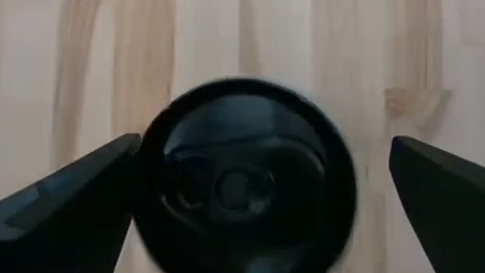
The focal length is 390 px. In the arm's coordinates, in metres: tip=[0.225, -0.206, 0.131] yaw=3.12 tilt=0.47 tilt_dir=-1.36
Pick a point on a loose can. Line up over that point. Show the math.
Loose can: at (247, 188)
Spot straight below the gripper: (268, 151)
Gap right in the picture ≈ -0.004 m
Gap up in the picture ≈ -0.007 m
Picture right, in the arm's axes = (cos(yaw), sin(yaw)) = (cos(3.12), sin(3.12)) = (-1.000, 0.022)
Picture up, in the arm's axes = (-sin(yaw), cos(yaw)) = (-0.022, -1.000)
Move = gap right × picture right + gap up × picture up = -0.004 × (-1.000, 0.022) + (-0.007) × (-0.022, -1.000) = (0.004, 0.007) m
Target = tip + move = (0.225, -0.206) + (0.004, 0.007) = (0.229, -0.199) m
Distance to move = √(0.004² + 0.007²) = 0.008 m
Lined up before the move (within 0.02 m)? 0.008 < 0.02, so yes
